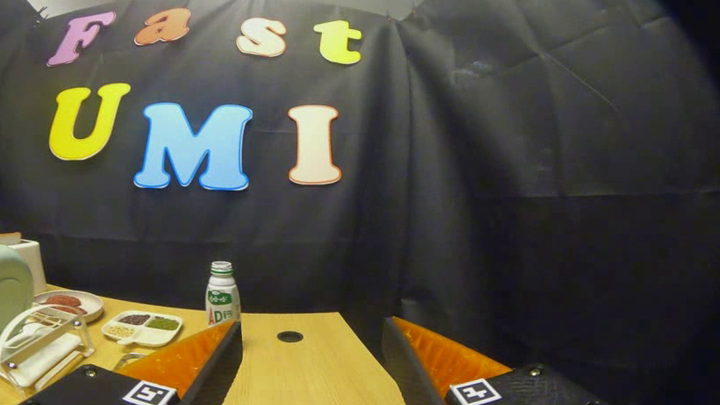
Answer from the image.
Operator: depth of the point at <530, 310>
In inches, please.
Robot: 21
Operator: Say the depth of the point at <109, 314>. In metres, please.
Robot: 0.46
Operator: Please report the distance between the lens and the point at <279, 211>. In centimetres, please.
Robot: 87
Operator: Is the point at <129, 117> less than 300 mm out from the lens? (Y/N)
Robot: N
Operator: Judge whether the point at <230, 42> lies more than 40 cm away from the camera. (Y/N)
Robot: Y
